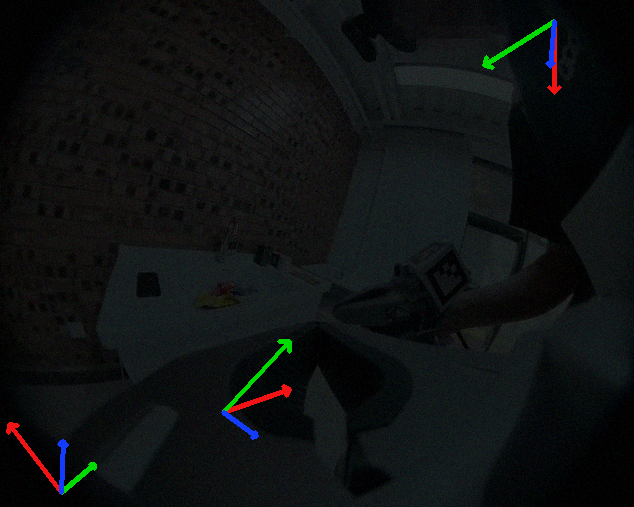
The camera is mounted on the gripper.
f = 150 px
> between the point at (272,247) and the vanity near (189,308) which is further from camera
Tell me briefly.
The point at (272,247), I'd say.
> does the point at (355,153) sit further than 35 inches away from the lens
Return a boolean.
True
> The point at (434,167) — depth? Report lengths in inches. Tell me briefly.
Depth: 50.8 inches.
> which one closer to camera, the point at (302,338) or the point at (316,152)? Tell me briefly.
Pretty sure it's the point at (302,338).
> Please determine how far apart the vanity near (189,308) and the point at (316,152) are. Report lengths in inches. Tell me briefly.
~54.8 inches
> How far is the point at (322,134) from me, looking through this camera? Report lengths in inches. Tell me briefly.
44.7 inches or so.
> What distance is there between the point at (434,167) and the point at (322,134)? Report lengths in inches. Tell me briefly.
About 50.3 inches.
